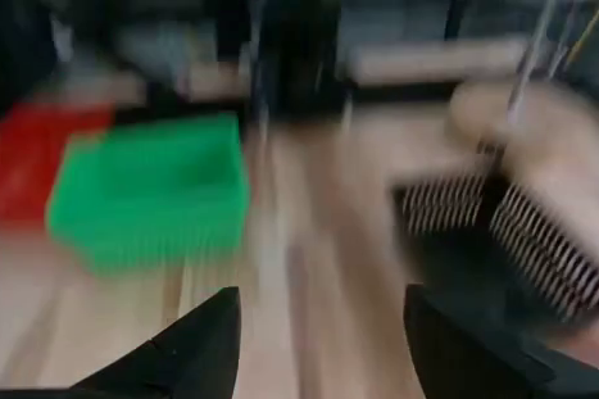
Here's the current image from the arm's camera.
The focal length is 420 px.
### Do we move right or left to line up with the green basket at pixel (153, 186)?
For the green basket at pixel (153, 186), it's left.

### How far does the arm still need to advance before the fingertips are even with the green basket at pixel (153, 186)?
Around 0.301 m forward.

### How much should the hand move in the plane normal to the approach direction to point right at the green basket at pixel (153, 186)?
You'd move 0.143 m left and 0.046 m down.

